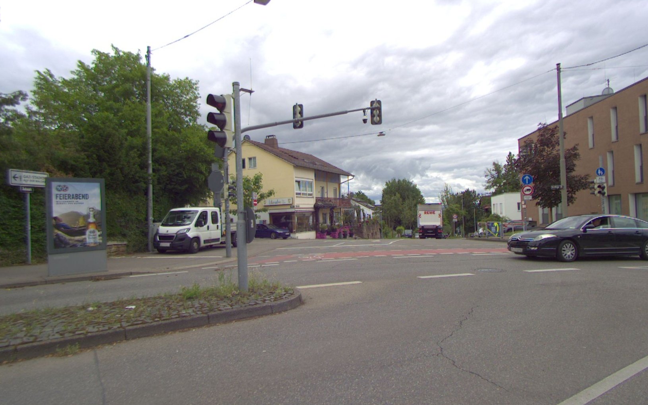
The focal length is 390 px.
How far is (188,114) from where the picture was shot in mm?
24888

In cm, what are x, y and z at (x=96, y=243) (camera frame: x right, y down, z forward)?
(-641, 112, 1083)

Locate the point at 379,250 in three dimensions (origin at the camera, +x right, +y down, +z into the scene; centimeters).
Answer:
(217, 183, 1552)

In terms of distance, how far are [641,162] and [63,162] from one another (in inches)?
1331

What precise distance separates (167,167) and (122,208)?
345cm

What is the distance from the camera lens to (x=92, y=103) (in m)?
24.0

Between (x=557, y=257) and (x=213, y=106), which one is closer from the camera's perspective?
(x=213, y=106)

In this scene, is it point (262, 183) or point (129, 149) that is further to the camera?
point (262, 183)

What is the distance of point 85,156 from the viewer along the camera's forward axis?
1641cm

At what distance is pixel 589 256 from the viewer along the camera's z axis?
42.6 ft

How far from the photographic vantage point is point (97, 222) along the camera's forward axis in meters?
10.9

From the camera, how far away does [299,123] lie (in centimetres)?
1631

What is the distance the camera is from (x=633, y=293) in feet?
23.1

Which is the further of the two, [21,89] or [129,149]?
[129,149]

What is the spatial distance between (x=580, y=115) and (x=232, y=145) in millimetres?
35987

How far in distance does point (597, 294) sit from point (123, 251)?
57.3ft

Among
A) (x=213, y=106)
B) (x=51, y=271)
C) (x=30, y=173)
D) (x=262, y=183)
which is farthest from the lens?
(x=262, y=183)

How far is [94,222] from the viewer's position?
10785 mm

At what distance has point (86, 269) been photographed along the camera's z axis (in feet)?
34.8

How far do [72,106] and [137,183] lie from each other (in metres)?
8.26

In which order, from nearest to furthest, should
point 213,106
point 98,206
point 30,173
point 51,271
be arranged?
point 213,106 → point 51,271 → point 98,206 → point 30,173

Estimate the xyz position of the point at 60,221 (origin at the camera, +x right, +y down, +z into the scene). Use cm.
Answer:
(-707, 50, 1027)

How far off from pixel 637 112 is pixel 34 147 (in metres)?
34.9
